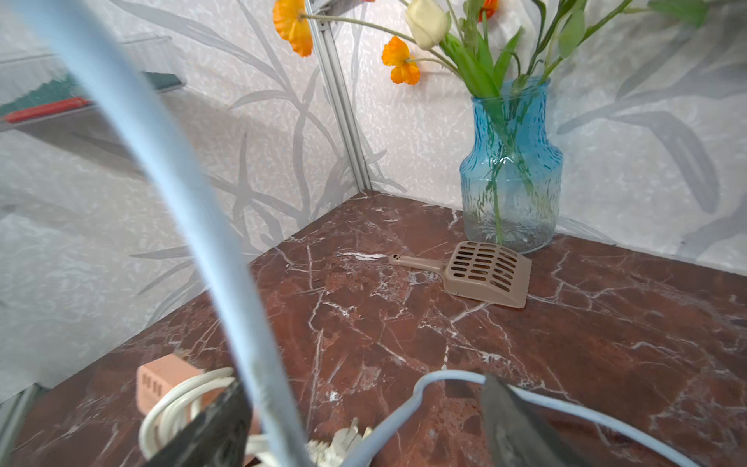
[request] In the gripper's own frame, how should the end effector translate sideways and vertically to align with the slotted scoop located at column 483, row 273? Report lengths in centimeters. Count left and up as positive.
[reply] [-14.7, -9.9]
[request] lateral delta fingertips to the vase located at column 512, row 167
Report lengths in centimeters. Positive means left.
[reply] -18.7
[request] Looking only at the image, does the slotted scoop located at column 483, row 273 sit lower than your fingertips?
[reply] no
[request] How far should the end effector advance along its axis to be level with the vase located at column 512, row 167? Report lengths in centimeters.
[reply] 27.8
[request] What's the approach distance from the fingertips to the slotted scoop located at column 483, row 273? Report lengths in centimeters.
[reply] 21.4
